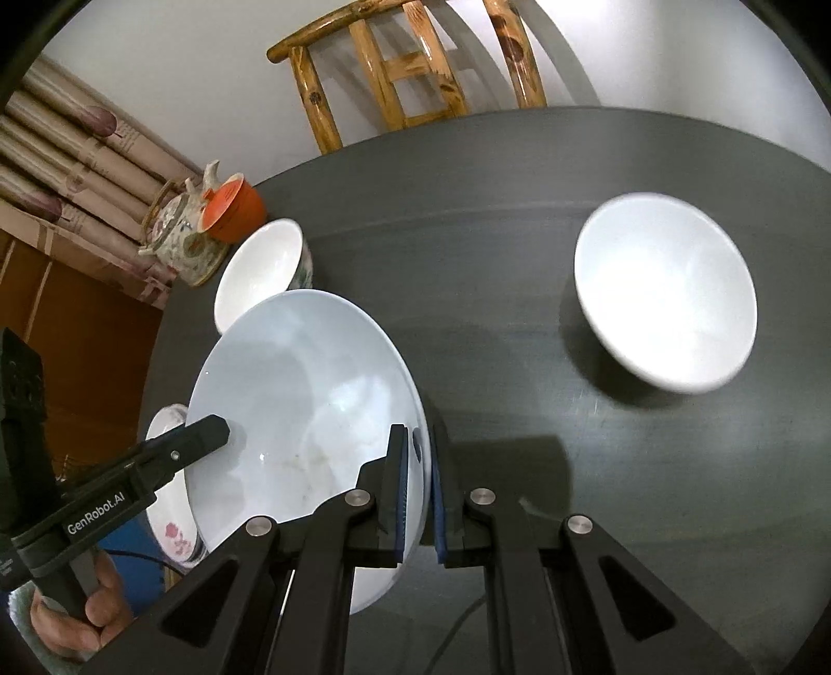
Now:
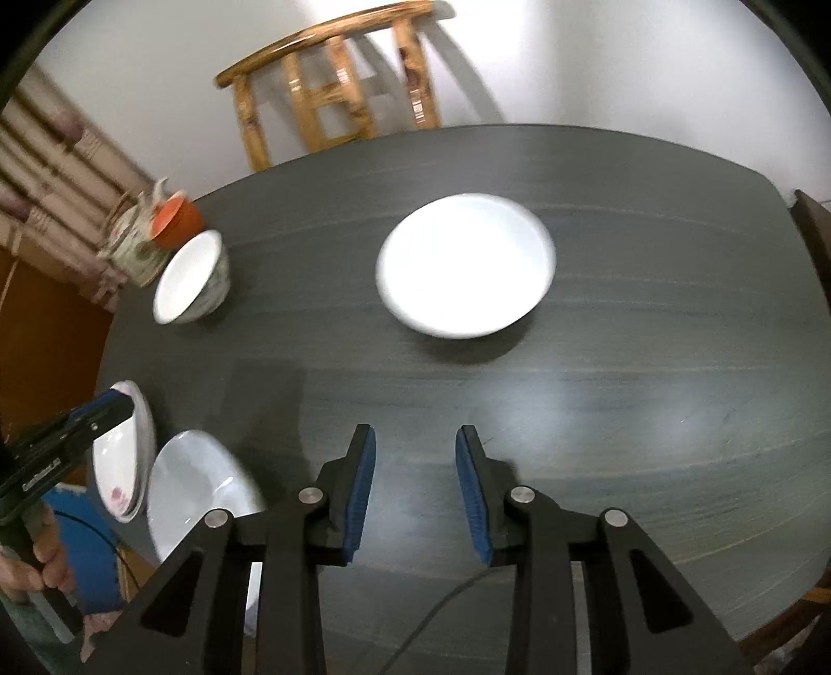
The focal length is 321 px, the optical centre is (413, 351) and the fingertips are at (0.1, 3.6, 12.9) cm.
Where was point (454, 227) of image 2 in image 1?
[638, 236]
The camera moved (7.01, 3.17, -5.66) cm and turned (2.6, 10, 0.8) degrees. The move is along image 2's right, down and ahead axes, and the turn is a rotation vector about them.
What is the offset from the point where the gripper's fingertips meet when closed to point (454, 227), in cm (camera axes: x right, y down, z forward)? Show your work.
Same point in image 1: (638, 236)
Lens distortion: too large to triangulate
Depth by eye ≈ 22.7 cm
Right of the camera ≈ 3.1 cm
Down from the camera ≈ -9.3 cm
From the fingertips = (right, down, depth) − fingertips = (3.1, -9.3, 22.7) − (0.1, 3.6, 12.9) = (3.0, -12.9, 9.8) cm
Between the fingers? no
